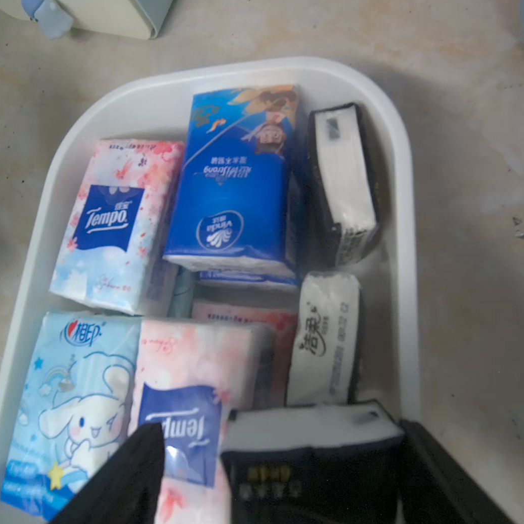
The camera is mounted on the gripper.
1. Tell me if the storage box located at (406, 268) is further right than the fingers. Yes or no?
yes
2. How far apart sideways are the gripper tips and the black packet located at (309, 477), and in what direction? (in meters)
right 0.010 meters
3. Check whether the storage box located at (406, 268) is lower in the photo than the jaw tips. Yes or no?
no
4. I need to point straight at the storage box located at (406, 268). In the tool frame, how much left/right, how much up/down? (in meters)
right 0.044 meters, then up 0.035 meters
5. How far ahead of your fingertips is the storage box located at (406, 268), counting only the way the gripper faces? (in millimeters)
32 millimeters
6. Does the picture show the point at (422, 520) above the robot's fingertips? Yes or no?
no
